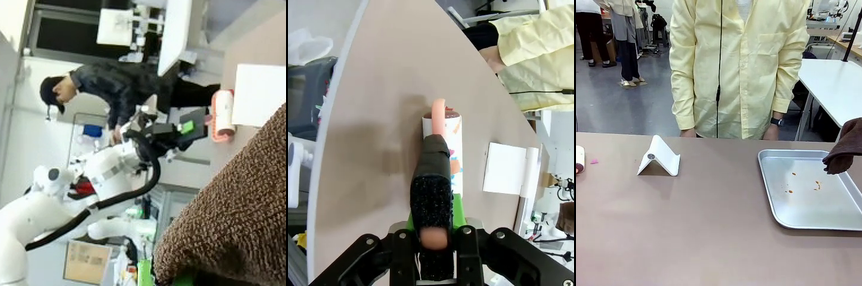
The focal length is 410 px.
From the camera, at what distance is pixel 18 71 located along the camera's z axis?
17.971 feet

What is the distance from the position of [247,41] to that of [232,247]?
2.944 ft

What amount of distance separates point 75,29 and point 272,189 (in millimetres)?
5869

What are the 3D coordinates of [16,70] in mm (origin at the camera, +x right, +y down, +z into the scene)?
(-1732, -1021, 5479)

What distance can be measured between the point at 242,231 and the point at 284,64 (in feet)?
2.218

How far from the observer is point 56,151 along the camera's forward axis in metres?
5.516

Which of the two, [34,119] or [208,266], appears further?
[34,119]

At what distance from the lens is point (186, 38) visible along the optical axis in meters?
1.771

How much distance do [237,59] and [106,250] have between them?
2.329m

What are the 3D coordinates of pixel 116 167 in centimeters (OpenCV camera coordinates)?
(-7.1, 6.6, 109.1)

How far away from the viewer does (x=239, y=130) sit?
0.924 m

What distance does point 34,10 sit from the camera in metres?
5.555

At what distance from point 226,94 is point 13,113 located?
486.7cm

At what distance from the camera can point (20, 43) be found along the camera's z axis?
17.666 ft

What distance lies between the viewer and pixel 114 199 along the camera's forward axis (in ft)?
3.472

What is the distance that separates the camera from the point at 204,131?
101.7 cm

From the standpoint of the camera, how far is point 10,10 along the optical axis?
207.67 inches

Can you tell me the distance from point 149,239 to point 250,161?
2214 mm

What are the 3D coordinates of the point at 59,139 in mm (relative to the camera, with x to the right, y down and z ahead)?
(-1131, -51, 5533)
